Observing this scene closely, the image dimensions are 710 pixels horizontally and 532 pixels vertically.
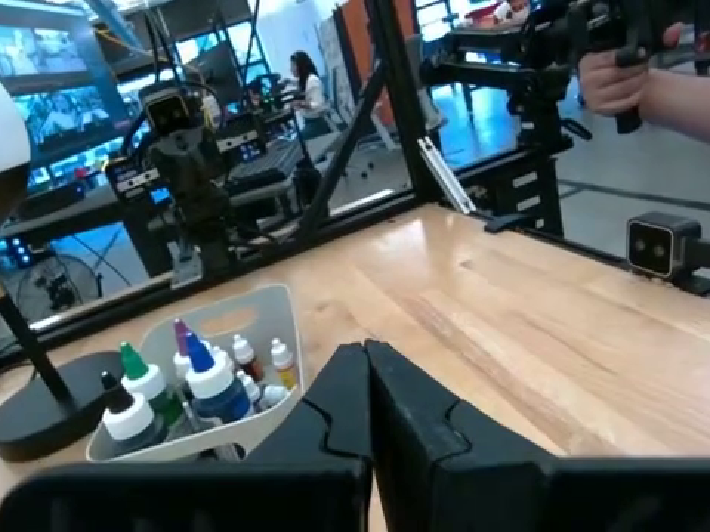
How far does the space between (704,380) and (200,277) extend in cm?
63.0

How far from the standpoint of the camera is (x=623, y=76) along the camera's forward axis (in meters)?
0.548

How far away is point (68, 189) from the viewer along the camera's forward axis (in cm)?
120.3

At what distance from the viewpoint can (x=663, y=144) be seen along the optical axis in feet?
10.459

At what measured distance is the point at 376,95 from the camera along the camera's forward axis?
747 millimetres

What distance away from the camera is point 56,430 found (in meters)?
0.435

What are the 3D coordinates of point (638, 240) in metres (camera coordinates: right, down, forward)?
(0.245, -0.022, 0.436)

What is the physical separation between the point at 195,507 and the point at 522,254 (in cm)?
54.9

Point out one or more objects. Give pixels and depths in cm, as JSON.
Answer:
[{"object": "bottles", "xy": [193, 387], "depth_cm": 29.7}]

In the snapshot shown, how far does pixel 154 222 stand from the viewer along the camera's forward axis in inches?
43.16

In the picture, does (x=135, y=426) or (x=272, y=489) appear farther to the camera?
(x=135, y=426)

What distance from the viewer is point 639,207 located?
247.2cm

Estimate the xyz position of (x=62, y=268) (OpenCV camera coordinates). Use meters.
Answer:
(-2.050, 0.015, 3.182)

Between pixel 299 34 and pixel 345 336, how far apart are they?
4.195 meters

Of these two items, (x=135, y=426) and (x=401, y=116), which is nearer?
(x=135, y=426)

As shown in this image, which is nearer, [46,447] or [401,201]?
[46,447]

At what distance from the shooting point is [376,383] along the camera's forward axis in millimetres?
86

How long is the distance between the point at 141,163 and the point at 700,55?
4.247m
